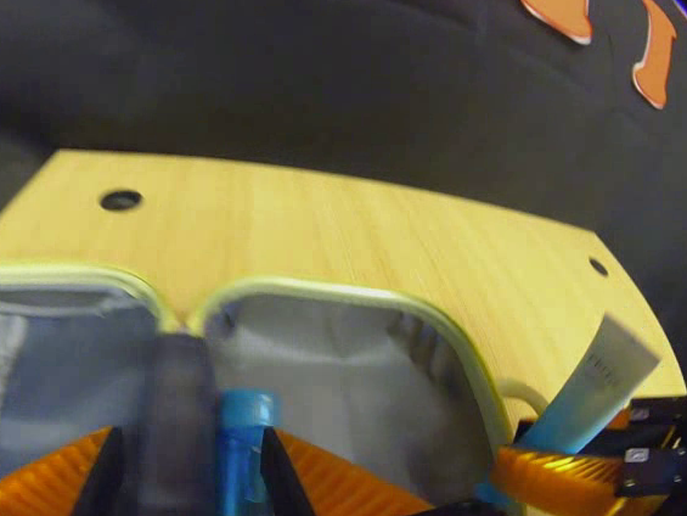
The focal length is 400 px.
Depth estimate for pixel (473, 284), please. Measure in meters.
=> 0.521 m
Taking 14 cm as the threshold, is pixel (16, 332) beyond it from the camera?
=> Yes
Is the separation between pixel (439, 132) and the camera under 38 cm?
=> No
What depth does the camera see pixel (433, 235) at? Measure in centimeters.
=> 57.9 cm
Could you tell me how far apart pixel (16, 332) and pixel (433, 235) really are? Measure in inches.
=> 21.2 in
